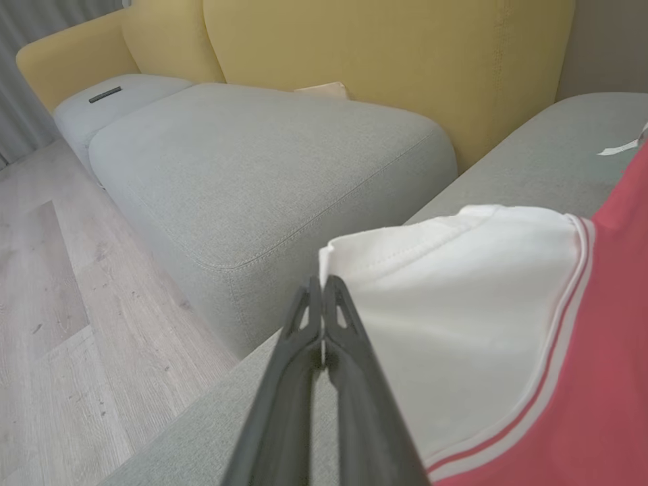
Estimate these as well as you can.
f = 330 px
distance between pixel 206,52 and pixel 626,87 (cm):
136.7
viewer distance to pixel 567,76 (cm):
75.1
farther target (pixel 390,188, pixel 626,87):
pixel 626,87
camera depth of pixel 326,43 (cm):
83.2
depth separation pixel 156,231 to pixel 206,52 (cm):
72.9
